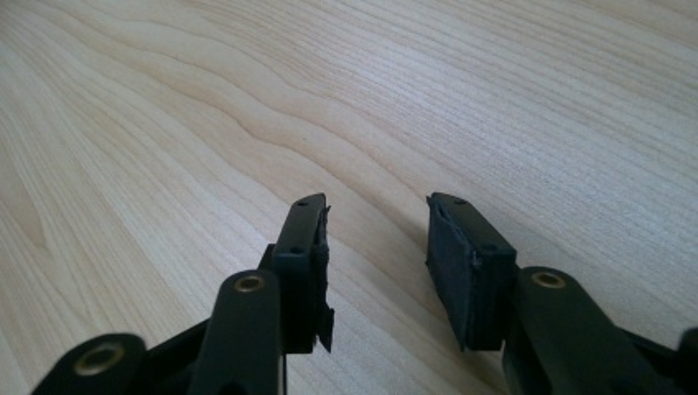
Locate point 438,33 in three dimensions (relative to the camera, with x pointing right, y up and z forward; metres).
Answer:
(0.036, 0.065, 0.141)

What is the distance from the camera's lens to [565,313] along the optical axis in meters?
0.061

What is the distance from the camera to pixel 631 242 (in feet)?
0.347

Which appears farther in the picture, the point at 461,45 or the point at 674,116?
the point at 461,45

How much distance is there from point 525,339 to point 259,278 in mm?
50

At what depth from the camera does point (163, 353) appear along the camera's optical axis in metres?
0.062

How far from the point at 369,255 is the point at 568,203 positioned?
6.7cm

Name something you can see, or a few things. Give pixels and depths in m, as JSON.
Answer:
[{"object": "bare wooden table", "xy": [247, 99], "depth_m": 0.159}]

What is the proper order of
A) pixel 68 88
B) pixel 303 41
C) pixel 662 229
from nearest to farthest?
1. pixel 662 229
2. pixel 303 41
3. pixel 68 88

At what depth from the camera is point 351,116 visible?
14.2 cm

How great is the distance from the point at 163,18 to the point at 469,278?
8.09 inches

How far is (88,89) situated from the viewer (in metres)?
0.195

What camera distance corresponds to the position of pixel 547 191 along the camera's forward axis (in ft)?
0.380

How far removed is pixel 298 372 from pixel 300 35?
13.8 centimetres

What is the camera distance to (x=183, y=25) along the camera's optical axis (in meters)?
0.185

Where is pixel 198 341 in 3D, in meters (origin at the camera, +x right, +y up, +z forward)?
(-0.028, -0.027, 0.067)

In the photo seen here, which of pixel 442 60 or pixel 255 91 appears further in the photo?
pixel 255 91

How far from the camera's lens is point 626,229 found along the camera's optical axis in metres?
0.107
